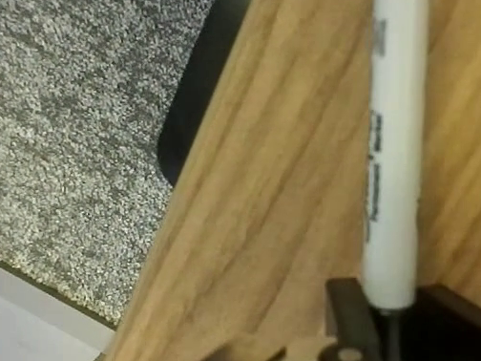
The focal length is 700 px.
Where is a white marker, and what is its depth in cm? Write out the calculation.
Position in the image: (385, 227)
Opposite edges: (370, 109), (423, 111)
Apparent span = sqrt((423 - 370)^2 + (111 - 109)^2) = 53 px
Physical span: about 1.1 cm
Distance = focal length * physical span / apparent span = 700 * 1.1 / 53 = 14.5 cm
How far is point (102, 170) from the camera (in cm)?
94.8
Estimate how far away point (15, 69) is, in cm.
93.0
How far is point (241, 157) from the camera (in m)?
0.170
